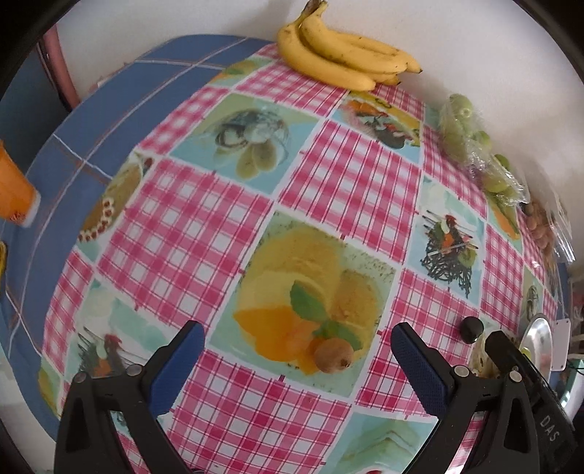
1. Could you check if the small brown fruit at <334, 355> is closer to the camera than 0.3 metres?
Yes
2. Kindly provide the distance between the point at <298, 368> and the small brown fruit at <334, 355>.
Roughly 0.032 metres
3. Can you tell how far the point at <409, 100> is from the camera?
Roughly 0.267 metres
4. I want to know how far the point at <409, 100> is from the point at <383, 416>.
Roughly 0.424 metres
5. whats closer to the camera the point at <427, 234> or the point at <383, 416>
The point at <383, 416>
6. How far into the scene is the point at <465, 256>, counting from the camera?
Roughly 0.196 metres
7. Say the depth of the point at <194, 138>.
Roughly 0.184 metres
